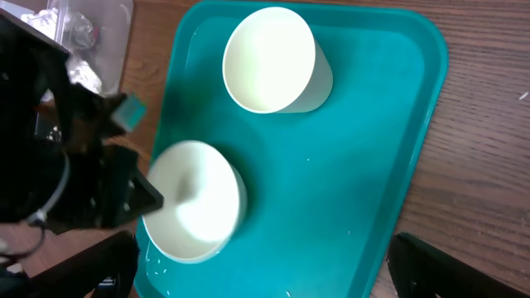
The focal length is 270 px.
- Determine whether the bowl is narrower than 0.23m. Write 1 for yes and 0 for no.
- 1
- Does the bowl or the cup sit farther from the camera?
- the bowl
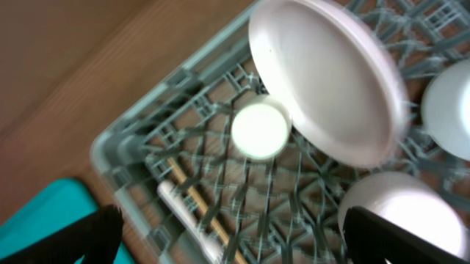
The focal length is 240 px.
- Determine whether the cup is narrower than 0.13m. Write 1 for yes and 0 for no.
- 1
